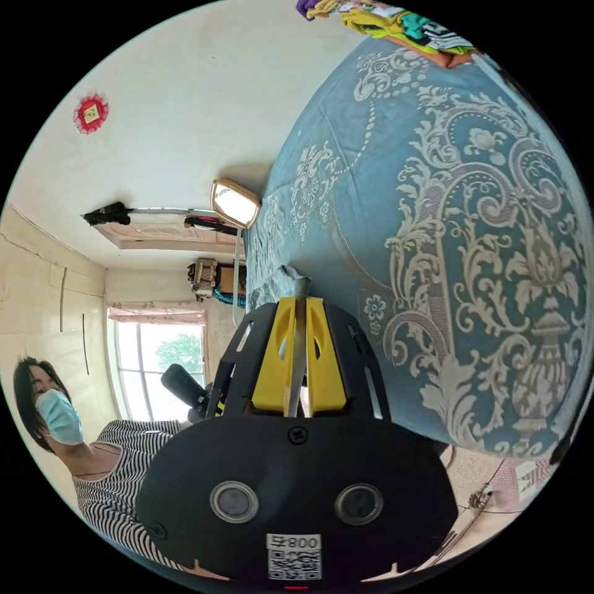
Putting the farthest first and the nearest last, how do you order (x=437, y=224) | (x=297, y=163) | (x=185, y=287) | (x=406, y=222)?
(x=185, y=287), (x=297, y=163), (x=406, y=222), (x=437, y=224)

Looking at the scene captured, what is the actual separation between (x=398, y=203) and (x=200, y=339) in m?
4.25

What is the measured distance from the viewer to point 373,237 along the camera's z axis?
0.917 feet

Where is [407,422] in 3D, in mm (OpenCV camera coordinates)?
(161, 179, 192)

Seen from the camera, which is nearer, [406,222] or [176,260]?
[406,222]

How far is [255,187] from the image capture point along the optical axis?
44.01 inches

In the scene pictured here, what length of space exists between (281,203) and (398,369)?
81.1cm

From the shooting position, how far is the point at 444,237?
0.540ft

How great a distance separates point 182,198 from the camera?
113.7 cm

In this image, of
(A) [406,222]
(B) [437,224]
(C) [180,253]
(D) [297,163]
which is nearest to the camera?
(B) [437,224]

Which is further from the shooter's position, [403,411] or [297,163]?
[297,163]

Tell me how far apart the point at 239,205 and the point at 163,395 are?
15.314 ft

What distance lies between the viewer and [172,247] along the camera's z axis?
7.168ft

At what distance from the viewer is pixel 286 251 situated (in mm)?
669

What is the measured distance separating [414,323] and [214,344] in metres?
4.05

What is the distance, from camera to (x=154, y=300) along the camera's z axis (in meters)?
2.98

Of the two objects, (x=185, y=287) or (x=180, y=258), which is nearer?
(x=180, y=258)

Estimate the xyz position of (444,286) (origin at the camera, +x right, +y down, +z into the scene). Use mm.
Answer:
(178, -20, 169)

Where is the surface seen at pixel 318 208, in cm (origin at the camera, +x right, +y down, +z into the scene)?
(5.4, -26.9, 45.5)

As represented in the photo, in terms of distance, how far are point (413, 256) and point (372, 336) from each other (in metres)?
0.14

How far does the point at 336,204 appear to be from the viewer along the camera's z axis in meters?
0.38

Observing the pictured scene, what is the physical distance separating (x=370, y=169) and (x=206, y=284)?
9.599 feet

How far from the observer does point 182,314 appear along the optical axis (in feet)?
10.64
